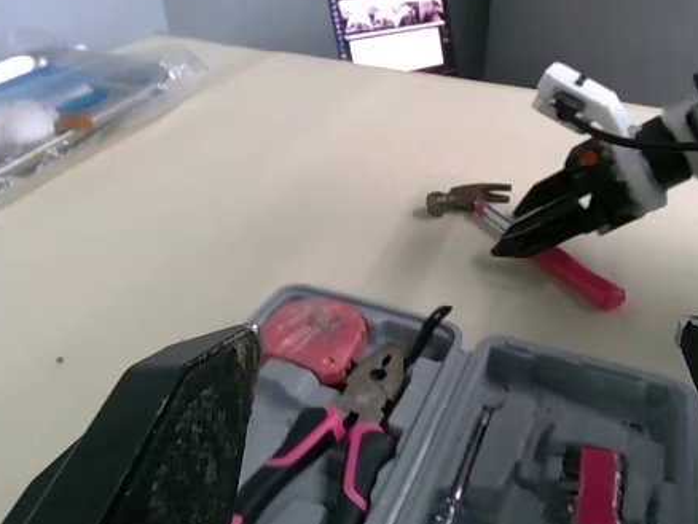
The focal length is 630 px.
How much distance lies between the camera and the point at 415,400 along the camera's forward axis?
31.1 centimetres

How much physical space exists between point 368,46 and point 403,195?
680mm

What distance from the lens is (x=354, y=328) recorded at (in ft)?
1.15

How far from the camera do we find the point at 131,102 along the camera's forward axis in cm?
65.6

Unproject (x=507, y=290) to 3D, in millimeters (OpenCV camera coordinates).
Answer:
(106, 19, 407)

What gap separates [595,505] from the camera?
0.25 metres

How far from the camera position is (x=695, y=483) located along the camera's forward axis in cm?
25.3

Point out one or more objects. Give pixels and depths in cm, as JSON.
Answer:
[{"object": "lit laptop screen", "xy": [392, 29], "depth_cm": 113.1}]

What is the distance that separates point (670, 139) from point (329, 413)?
26.5 cm

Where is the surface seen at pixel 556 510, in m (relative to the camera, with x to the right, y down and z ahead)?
(0.089, 0.107, 0.257)

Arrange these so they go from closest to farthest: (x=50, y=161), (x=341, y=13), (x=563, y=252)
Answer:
(x=563, y=252)
(x=50, y=161)
(x=341, y=13)

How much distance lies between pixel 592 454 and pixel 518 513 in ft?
0.15

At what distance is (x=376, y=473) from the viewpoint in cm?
27.5

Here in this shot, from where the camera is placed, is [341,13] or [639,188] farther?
[341,13]

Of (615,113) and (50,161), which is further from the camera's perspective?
(50,161)

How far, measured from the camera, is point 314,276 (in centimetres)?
43.2

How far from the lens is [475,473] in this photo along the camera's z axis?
0.923ft

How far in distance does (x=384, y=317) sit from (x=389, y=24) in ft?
2.92
